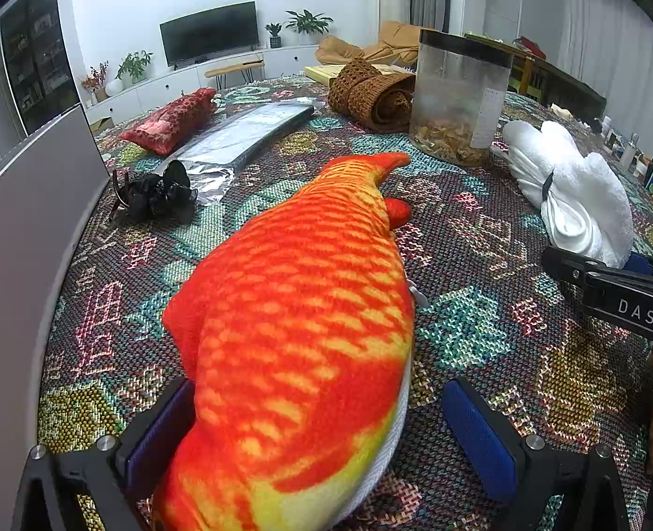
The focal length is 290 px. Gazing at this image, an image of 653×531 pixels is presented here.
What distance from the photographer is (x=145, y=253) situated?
0.501 ft

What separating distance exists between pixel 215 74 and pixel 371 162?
8.130 ft

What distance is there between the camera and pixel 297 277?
0.223 ft

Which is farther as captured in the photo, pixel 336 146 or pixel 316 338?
pixel 336 146

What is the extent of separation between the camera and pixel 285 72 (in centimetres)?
213.4

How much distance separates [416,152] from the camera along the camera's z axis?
0.228 meters

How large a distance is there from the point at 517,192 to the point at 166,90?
2812 mm

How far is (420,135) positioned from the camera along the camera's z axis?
0.225 m

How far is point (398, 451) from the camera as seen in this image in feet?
0.276

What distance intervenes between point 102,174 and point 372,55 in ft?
5.895

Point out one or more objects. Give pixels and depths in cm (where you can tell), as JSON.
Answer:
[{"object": "grey panel", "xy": [2, 257]}, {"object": "red pouch", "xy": [170, 121], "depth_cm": 24.2}, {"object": "towel", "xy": [572, 200]}, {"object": "patterned tablecloth", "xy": [478, 313], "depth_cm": 12.3}, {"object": "silver foil bag", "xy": [240, 140], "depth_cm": 23.0}, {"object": "brown knitted roll", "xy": [371, 95], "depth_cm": 22.9}]

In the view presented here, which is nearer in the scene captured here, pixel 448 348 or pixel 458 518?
pixel 458 518

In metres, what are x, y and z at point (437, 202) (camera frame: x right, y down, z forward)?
(0.074, -0.043, 0.180)

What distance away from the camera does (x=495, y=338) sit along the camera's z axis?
114 millimetres

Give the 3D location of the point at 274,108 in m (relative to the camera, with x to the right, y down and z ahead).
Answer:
(-0.056, -0.176, 0.284)

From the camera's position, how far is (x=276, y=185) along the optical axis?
0.632 ft

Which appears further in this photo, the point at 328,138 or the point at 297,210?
the point at 328,138

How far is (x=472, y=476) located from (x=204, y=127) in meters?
0.379
